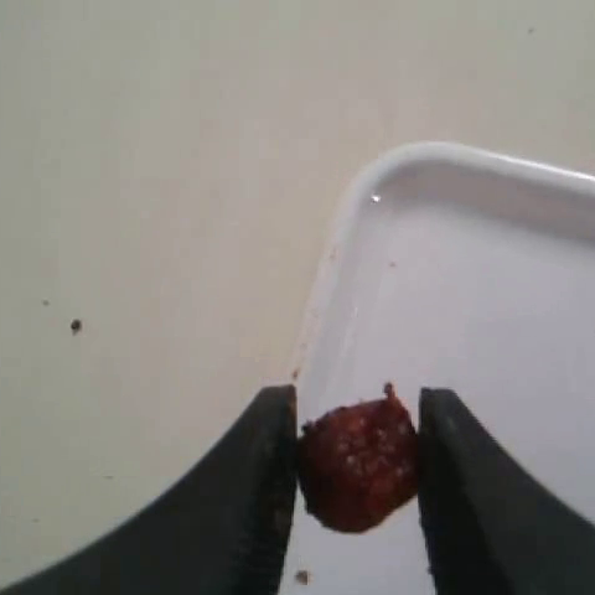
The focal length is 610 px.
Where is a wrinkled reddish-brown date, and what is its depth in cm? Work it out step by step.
Location: (356, 453)
Edges: (302, 492), (415, 439)
Size in the image = sqrt((415 - 302)^2 + (492 - 439)^2) = 125 px
Real size: about 2.3 cm
Distance = focal length * real size / size in the image = 610 * 2.3 / 125 = 11.2 cm
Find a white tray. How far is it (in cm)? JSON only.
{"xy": [579, 304], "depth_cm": 18.6}
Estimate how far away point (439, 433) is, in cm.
9.8
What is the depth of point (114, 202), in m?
0.239
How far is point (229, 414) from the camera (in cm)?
21.7
